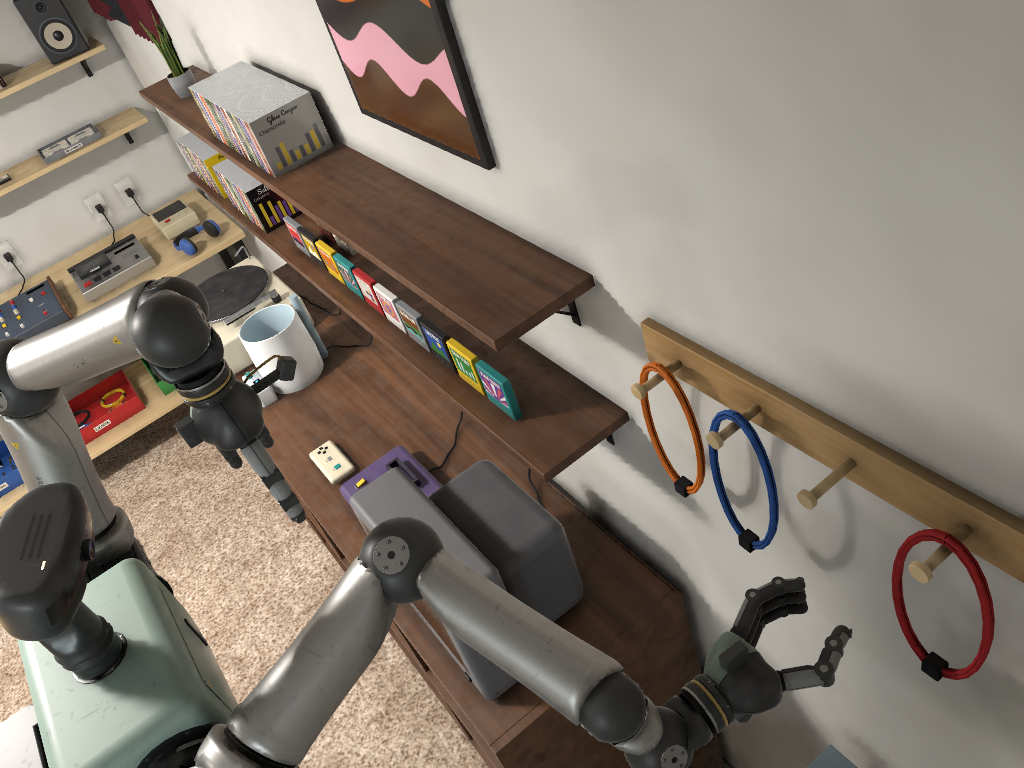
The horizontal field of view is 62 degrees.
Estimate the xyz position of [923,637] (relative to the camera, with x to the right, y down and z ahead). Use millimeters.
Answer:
(510, 314, 1064)

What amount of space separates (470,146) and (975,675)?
964 millimetres

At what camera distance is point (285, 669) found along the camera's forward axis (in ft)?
3.087

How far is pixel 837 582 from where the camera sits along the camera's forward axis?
3.816 feet

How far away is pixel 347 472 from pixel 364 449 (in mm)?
92

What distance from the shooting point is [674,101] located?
0.865m

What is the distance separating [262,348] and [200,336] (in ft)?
5.057

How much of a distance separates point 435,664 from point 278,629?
1.417m

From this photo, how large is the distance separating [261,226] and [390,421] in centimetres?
61.2

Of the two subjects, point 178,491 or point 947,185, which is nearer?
point 947,185

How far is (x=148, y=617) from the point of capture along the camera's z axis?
1.070 m

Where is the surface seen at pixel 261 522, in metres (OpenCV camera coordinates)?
(-0.972, 0.538, 3.336)

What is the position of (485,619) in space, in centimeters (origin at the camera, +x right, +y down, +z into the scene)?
(-2.9, 25.4, 92.8)

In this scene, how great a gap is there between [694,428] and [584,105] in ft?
1.417

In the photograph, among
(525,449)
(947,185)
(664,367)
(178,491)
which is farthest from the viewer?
(178,491)

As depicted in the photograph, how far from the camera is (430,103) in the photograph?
130.6 centimetres

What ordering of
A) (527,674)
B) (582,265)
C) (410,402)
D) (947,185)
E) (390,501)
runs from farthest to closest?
1. (410,402)
2. (390,501)
3. (582,265)
4. (527,674)
5. (947,185)

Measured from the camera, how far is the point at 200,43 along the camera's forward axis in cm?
234.8

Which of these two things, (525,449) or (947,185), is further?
(525,449)

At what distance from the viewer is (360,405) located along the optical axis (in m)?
2.363

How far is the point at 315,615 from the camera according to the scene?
3.176 feet

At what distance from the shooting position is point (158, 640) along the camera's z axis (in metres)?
1.038

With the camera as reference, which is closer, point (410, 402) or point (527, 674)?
point (527, 674)
